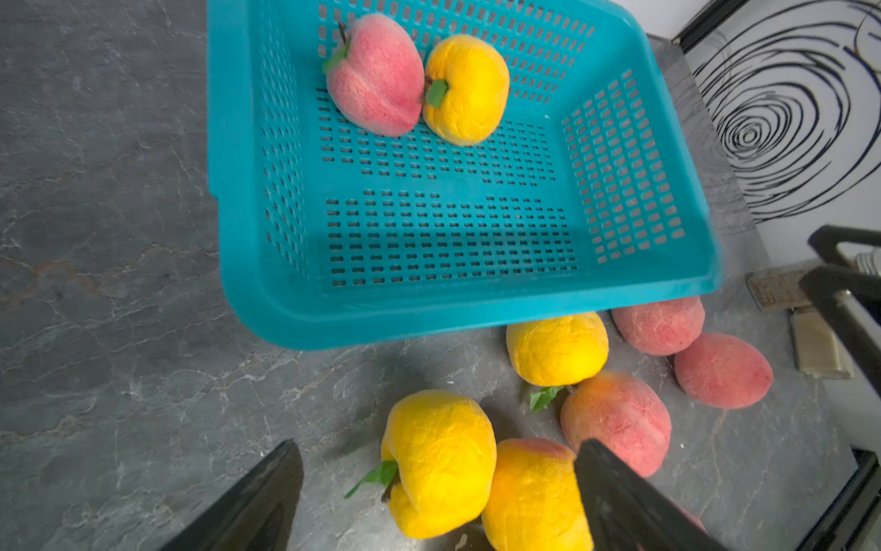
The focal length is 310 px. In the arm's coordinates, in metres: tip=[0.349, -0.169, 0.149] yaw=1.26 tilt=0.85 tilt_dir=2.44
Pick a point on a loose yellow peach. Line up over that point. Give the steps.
Loose yellow peach: pixel (438, 463)
Spot straight below the gripper: (357, 411)
Gap right in the picture ≈ 0.030 m
Gap up in the picture ≈ -0.019 m
Picture right, in the arm's axes = (cos(yaw), sin(yaw)) = (cos(1.26), sin(1.26)) = (0.306, 0.952)
Picture up, in the arm's axes = (-sin(yaw), cos(yaw)) = (-0.952, 0.306)
Move = gap right * picture right + gap up * picture up = 0.030 * (0.306, 0.952) + (-0.019) * (-0.952, 0.306) = (0.027, 0.023) m
Goal = tip + move = (0.349, -0.169) + (0.027, 0.023) = (0.376, -0.146) m
Distance to move = sqrt(0.027^2 + 0.023^2) = 0.035 m
Lined up before moving (within 0.02 m)? 0.035 >= 0.02, so no
